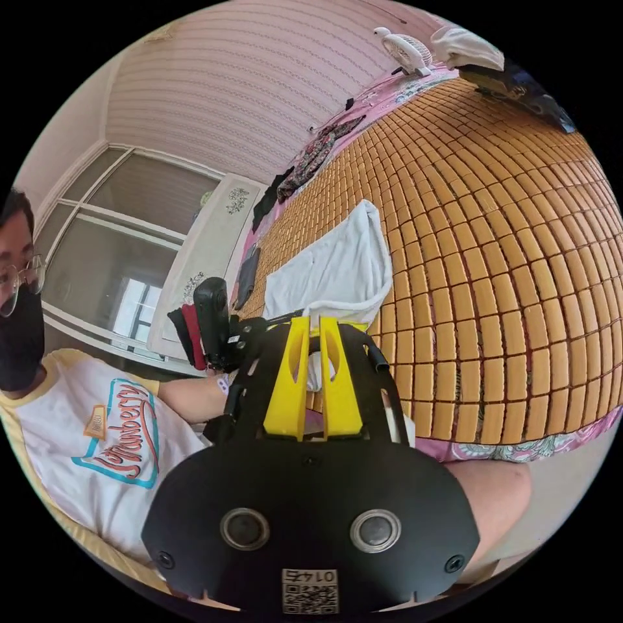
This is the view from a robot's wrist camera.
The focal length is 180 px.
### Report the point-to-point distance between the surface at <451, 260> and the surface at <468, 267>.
Close to 2.2 cm.

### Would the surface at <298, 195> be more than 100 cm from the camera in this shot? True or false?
false

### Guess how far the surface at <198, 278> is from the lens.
Roughly 109.5 cm.

